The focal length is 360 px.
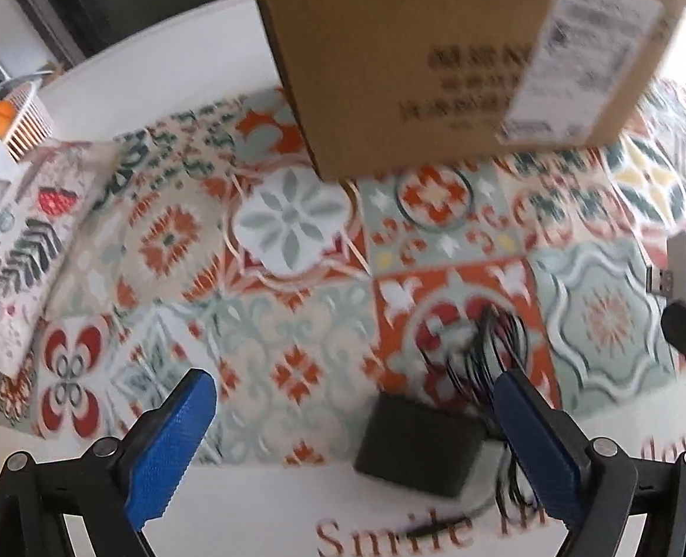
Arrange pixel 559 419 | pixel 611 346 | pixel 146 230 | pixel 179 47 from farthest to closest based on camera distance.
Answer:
pixel 179 47 → pixel 146 230 → pixel 611 346 → pixel 559 419

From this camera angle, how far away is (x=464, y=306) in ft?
0.624

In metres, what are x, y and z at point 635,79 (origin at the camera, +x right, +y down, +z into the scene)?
(0.182, -0.125, 0.143)

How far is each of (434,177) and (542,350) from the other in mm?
127

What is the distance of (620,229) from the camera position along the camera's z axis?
0.625 ft

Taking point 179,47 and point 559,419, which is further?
point 179,47

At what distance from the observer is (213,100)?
0.297 metres

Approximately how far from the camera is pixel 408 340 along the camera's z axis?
0.188 metres

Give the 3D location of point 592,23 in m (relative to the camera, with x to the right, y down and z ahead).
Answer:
(0.122, -0.127, 0.112)

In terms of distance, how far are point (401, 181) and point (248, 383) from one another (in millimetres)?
156

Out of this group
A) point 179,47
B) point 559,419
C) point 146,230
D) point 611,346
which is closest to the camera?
point 559,419

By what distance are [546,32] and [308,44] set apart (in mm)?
114

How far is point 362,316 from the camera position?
197mm

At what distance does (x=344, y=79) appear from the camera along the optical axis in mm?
151

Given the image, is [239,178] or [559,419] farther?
[239,178]

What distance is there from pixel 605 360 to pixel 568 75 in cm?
16.4

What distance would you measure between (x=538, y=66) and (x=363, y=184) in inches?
5.19

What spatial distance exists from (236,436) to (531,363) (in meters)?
0.166

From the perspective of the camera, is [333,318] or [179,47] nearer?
[333,318]

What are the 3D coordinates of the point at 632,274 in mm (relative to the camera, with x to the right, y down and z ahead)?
(185, -2, 177)

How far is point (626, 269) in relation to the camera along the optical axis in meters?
0.180

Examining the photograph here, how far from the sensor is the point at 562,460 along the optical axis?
0.065 m

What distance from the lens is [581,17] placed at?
0.111 meters
